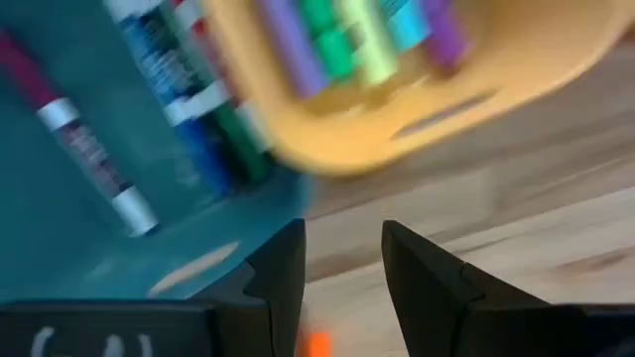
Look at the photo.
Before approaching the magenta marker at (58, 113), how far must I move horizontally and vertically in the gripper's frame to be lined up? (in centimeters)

17.3 centimeters to the left, 2.7 centimeters up

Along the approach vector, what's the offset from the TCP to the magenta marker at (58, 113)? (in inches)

4.0 inches

